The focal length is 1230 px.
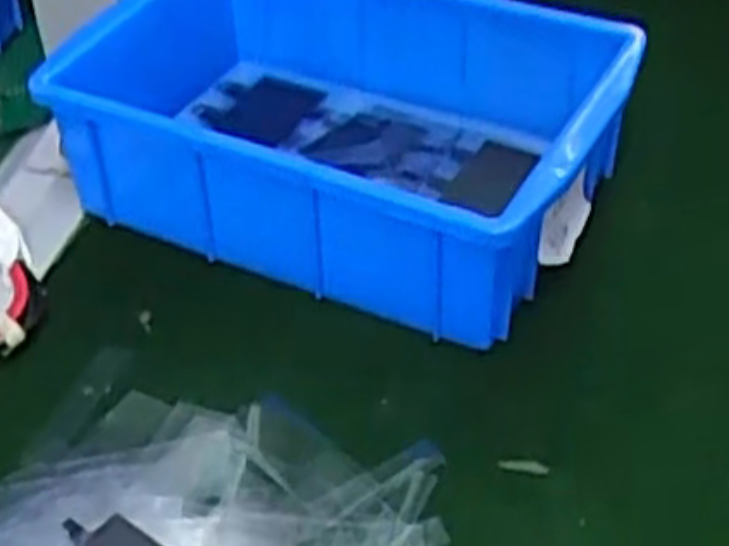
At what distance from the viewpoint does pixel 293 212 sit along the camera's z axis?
1.379ft

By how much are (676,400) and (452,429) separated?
7.7cm

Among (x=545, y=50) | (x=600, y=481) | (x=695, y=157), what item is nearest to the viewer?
(x=600, y=481)

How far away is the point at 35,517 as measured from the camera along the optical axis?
37.9 centimetres

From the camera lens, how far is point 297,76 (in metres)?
0.522

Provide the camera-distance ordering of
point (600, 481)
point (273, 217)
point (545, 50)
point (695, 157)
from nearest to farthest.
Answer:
1. point (600, 481)
2. point (273, 217)
3. point (545, 50)
4. point (695, 157)

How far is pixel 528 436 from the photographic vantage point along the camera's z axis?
397mm

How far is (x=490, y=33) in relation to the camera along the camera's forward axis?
48.1cm

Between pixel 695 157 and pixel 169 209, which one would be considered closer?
pixel 169 209

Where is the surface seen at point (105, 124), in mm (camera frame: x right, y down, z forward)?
(-92, -53, 438)

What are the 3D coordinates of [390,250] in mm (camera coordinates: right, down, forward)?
(9, -7, 408)

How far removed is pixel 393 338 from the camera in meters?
0.437

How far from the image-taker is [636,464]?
1.280 ft

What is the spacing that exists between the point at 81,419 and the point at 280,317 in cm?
8.1

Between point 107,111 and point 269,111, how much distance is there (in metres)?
0.100

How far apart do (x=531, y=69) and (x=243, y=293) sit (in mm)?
144

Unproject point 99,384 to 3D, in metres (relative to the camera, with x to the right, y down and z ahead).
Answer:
(-0.092, 0.039, 0.422)

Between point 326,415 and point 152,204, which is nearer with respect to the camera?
point 326,415

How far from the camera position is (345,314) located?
0.444m

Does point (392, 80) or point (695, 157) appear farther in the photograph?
point (695, 157)

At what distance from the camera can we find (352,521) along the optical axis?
1.237 feet

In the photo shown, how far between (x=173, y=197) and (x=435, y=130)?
11.4cm

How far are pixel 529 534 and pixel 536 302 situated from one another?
0.092 m
